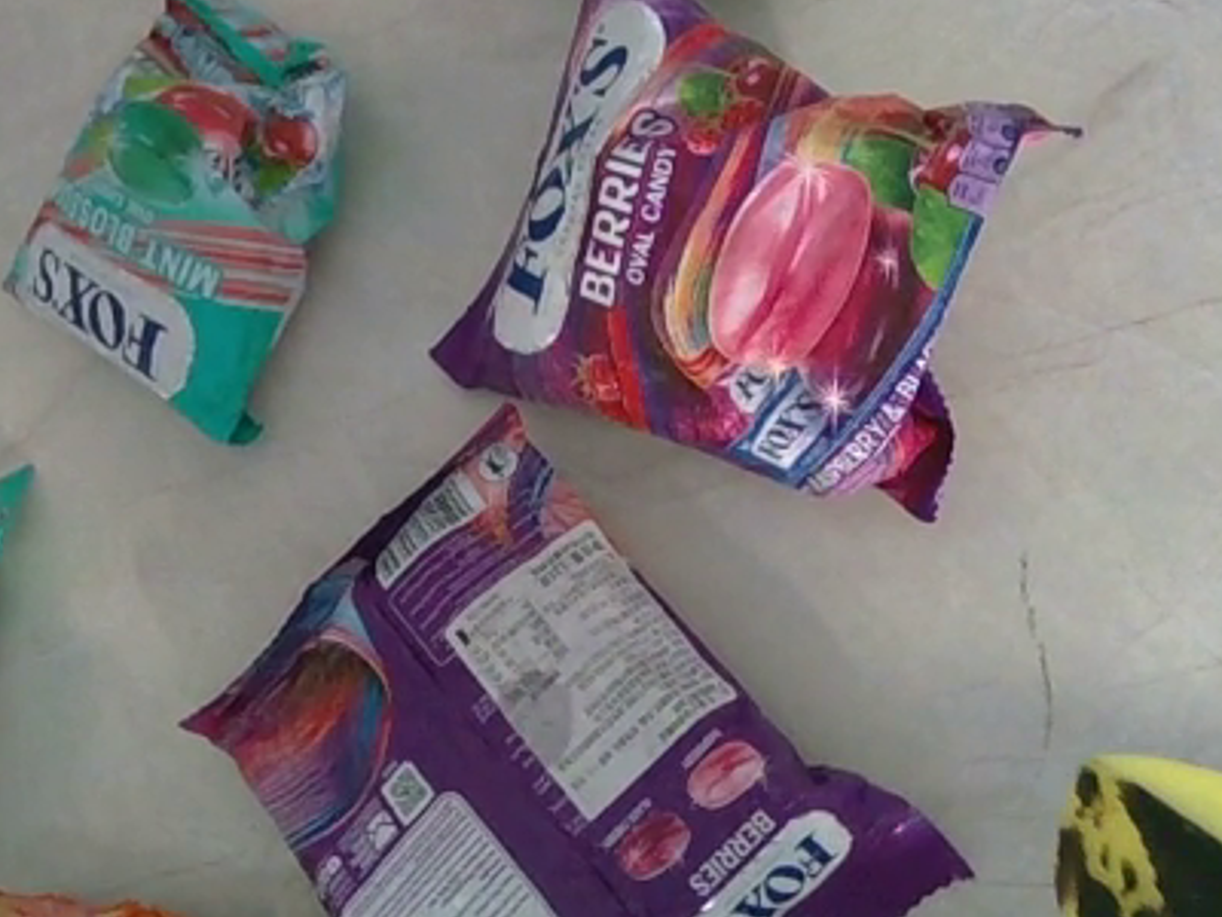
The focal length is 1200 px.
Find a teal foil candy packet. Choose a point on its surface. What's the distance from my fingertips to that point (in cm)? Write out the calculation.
Where the fingertips would meet: at (460, 823), depth ≈ 9.3 cm
Teal foil candy packet: at (172, 230), depth ≈ 38.3 cm
Forward = object depth − fingertip depth = 38.3 − 9.3 = 29.0 cm
Right of the fingertips ≈ -8.7 cm
Down from the fingertips ≈ -8.0 cm
Total distance = √(forward² + right² + down²) = √(29.0² + (-8.7)² + (-8.0)²) = 31.3 cm
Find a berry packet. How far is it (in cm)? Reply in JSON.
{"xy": [581, 869], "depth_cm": 27.7}
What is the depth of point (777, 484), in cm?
32.1
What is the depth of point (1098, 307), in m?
0.30
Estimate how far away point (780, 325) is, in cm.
28.2
